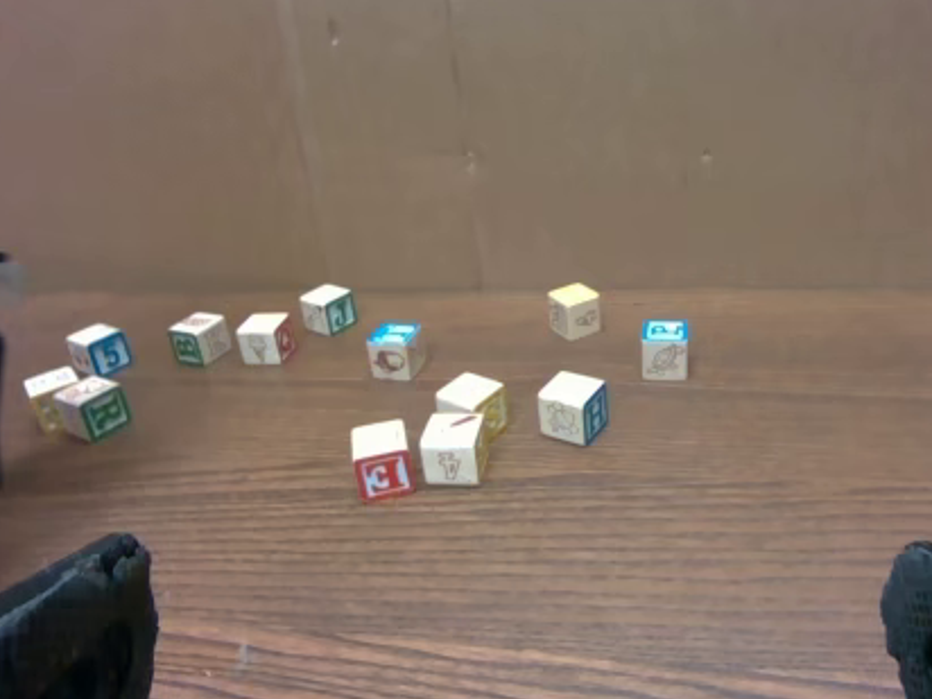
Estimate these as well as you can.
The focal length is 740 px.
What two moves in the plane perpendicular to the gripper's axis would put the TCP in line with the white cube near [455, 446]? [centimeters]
Left by 4.5 cm and down by 16.1 cm
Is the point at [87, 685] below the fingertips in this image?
Yes
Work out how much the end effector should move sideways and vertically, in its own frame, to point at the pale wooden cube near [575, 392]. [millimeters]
Right by 21 mm and down by 154 mm
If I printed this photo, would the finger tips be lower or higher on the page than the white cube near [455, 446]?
Lower
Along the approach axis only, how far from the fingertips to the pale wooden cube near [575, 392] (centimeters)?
About 30.2 cm
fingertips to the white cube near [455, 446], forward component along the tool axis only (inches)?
About 10.1 in
